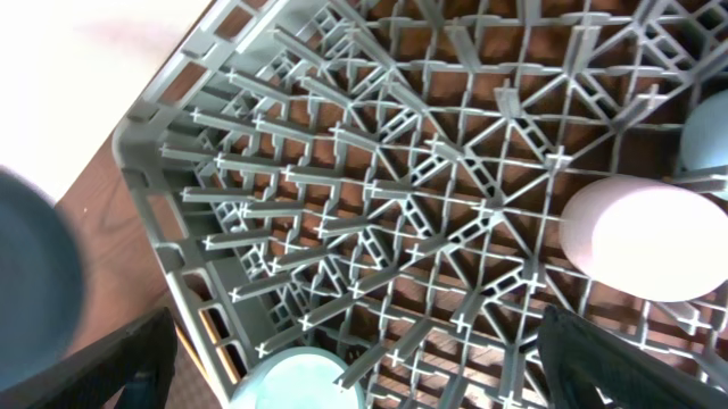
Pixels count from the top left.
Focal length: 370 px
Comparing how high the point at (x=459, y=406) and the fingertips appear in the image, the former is lower.
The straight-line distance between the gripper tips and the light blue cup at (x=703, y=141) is 24.8 cm.
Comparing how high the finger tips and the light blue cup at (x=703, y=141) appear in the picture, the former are lower.
